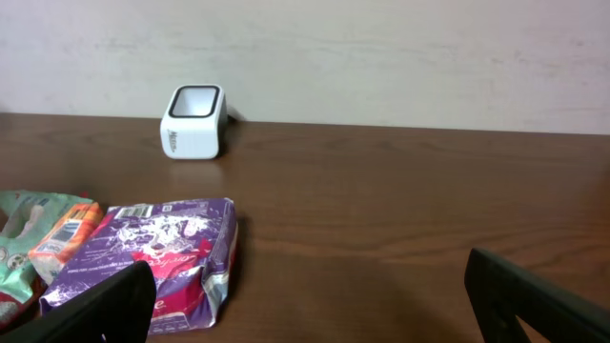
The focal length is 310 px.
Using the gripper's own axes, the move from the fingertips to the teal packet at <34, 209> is 249 millimetres left, 79 millimetres down and 169 millimetres forward.
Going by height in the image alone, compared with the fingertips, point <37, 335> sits lower.
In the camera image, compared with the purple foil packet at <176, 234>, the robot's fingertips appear lower.
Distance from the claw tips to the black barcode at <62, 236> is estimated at 270 millimetres.
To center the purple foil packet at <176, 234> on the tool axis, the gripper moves 103 millimetres left and 81 millimetres down.
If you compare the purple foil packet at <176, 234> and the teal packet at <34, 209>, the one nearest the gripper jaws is the purple foil packet.
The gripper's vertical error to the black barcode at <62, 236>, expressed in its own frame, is 92 millimetres down.
